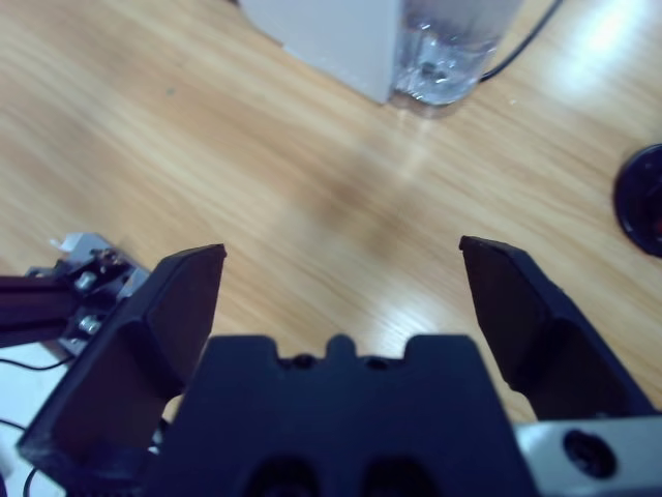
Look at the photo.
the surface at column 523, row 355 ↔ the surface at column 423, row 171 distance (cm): 25.1
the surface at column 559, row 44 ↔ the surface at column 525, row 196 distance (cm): 16.0
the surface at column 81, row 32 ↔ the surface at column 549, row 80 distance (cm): 51.9
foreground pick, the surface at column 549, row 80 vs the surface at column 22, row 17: surface at column 549, row 80
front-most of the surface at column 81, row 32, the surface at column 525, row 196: surface at column 525, row 196
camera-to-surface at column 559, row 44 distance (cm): 29.7
